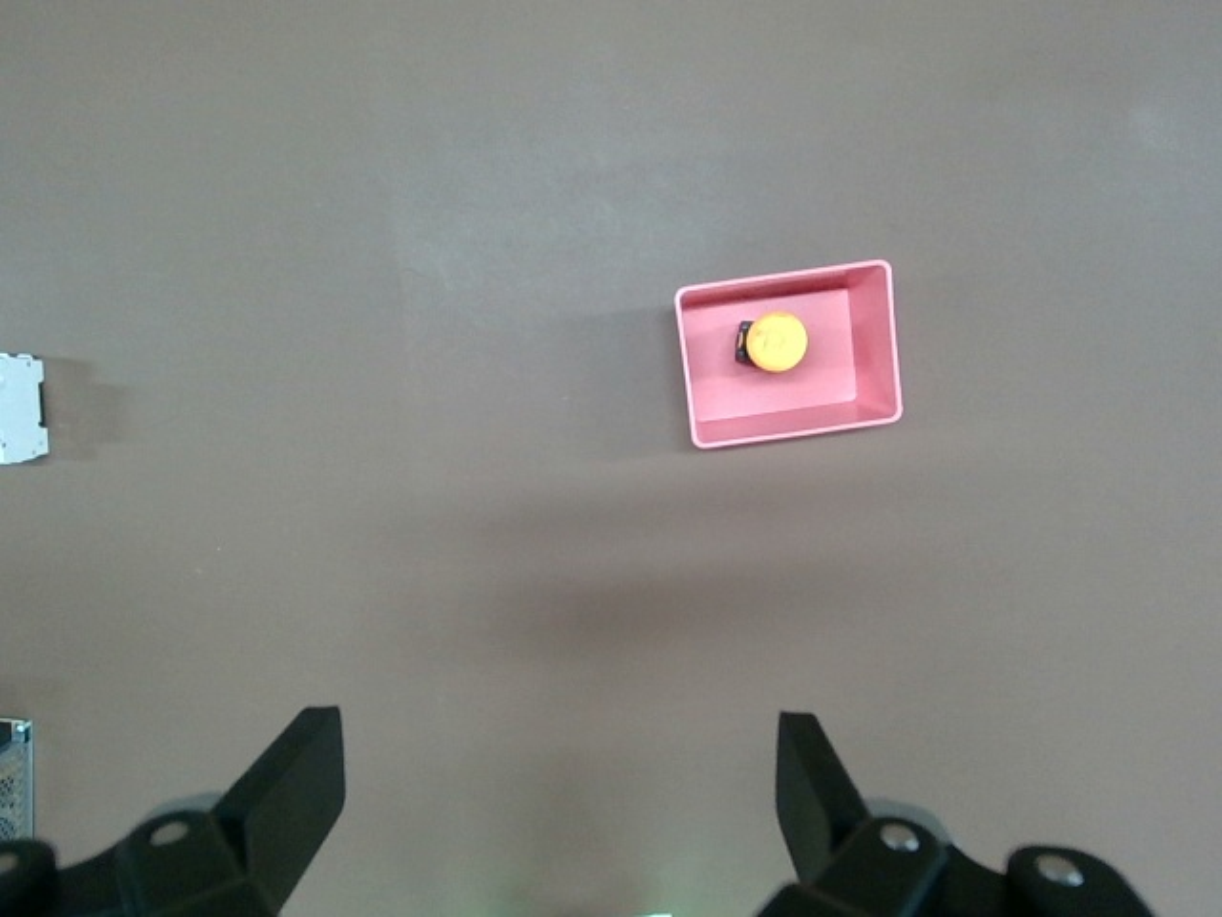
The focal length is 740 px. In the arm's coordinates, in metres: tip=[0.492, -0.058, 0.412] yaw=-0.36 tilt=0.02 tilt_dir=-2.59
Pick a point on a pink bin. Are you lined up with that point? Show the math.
Pink bin: at (869, 363)
Spot straight below the gripper: (604, 465)
Offset right in the image ≈ 0.196 m
Offset up in the image ≈ 0.077 m
Image right, in the arm's axes = (cos(yaw), sin(yaw)) = (cos(-0.36), sin(-0.36)) = (0.936, -0.352)
Image up, in the arm's axes = (-sin(yaw), cos(yaw)) = (0.352, 0.936)
Move = offset right × image right + offset up × image up = 0.196 × (0.936, -0.352) + 0.077 × (0.352, 0.936) = (0.211, 0.003) m
New position = tip + move = (0.492, -0.058) + (0.211, 0.003) = (0.703, -0.055) m
Length of the move = √(0.211² + 0.003²) = 0.211 m
Lined up (within 0.02 m)? 0.211 ≥ 0.02, so no
